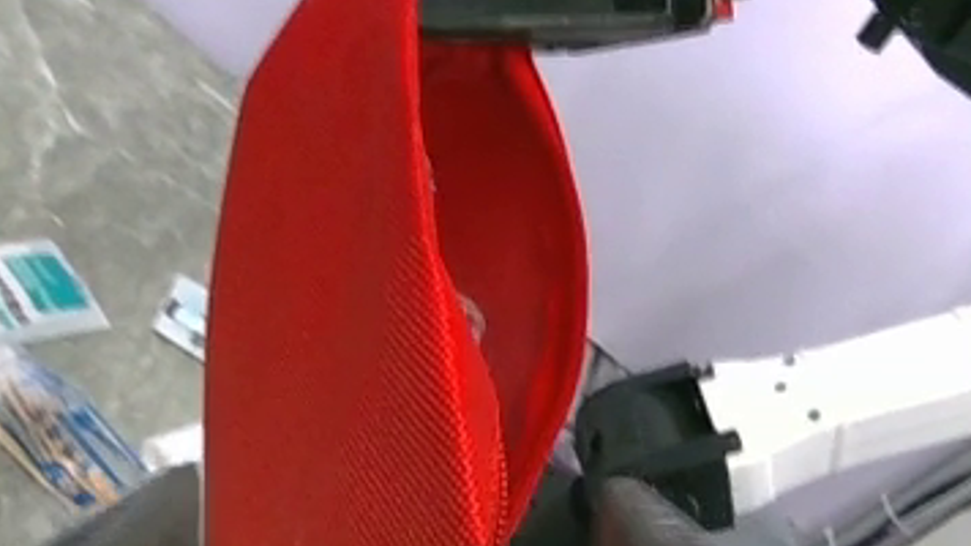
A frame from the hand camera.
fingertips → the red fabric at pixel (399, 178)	5.3 cm.
